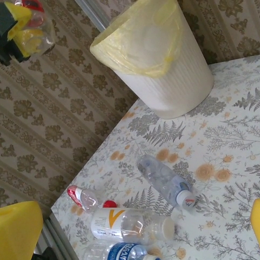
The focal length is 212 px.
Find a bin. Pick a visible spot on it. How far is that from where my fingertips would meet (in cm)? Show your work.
Where the fingertips would meet: pixel (146, 210), depth ≈ 9.3 cm
Bin: pixel (175, 81), depth ≈ 55.0 cm
Forward = object depth - fingertip depth = 55.0 - 9.3 = 45.7 cm
Right of the fingertips ≈ 8.0 cm
Down from the fingertips ≈ -16.1 cm
Distance = sqrt(forward^2 + right^2 + down^2) = sqrt(45.7^2 + 8.0^2 + (-16.1)^2) = 49.1 cm
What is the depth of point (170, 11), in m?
0.48
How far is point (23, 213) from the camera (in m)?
0.08
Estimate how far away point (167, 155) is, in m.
0.55
